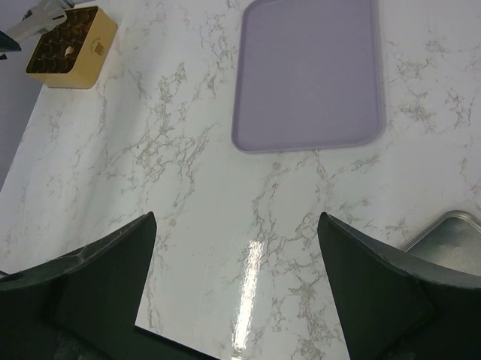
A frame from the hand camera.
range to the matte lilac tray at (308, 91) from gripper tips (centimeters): 36.2
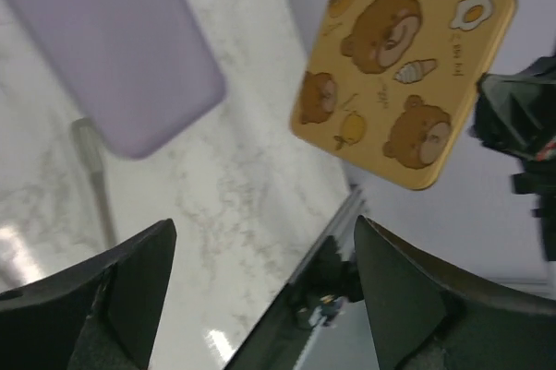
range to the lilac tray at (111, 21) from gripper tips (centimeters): 36.9
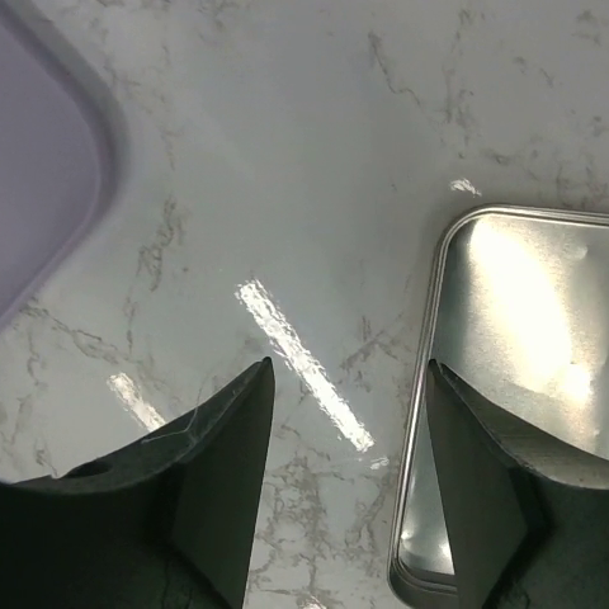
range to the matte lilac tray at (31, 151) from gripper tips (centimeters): 15.5
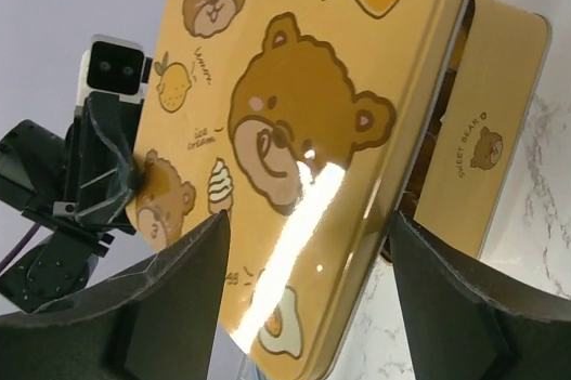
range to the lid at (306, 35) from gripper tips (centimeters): 7.1
